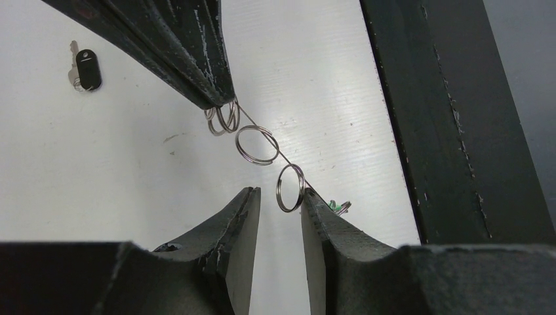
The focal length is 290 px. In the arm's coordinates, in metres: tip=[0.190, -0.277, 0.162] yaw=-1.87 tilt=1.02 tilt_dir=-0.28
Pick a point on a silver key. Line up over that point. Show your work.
Silver key: pixel (74, 73)
Spot straight below the gripper: (284, 197)
Offset right in the image ~ -0.235 m
Offset up in the image ~ 0.133 m
Image right, in the arm's axes = (cos(yaw), sin(yaw)) = (cos(-1.87), sin(-1.87)) = (-0.295, -0.956)
Image up, in the arm's axes = (-sin(yaw), cos(yaw)) = (0.956, -0.295)
Move = offset right * image right + offset up * image up = -0.235 * (-0.295, -0.956) + 0.133 * (0.956, -0.295) = (0.196, 0.185) m
Target = tip + move = (0.190, -0.277) + (0.196, 0.185) = (0.386, -0.092) m
Distance to move = sqrt(0.196**2 + 0.185**2) = 0.270 m
Lined up to begin with (within 0.02 m)? 0.270 >= 0.02, so no
